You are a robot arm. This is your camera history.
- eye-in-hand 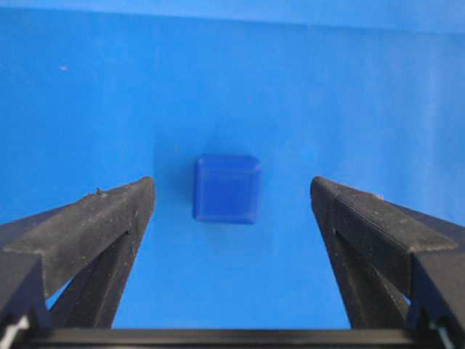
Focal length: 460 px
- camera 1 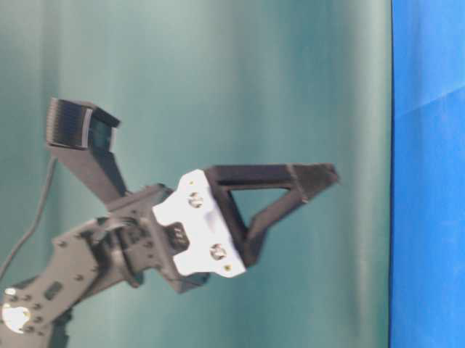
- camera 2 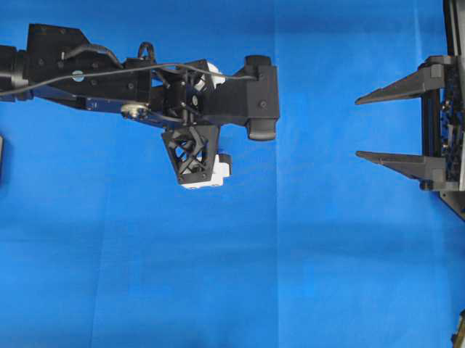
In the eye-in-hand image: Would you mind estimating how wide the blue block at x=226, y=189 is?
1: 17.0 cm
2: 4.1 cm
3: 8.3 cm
2: 4.1 cm
